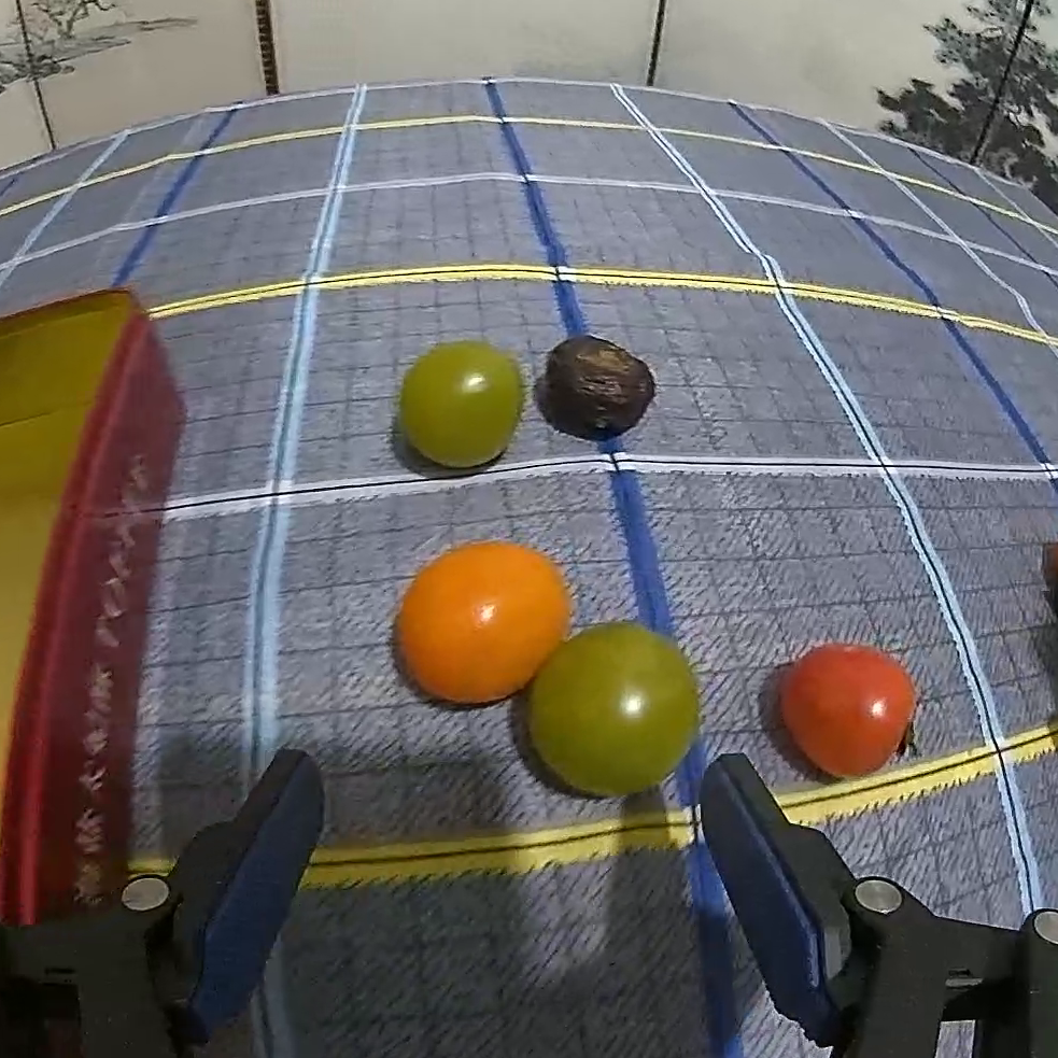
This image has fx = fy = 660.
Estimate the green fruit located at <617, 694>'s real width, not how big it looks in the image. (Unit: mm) It's about 35 mm across.
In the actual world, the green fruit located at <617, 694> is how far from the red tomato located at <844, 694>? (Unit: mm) It comes to 56 mm.
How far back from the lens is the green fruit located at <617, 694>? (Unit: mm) Roughly 127 mm.
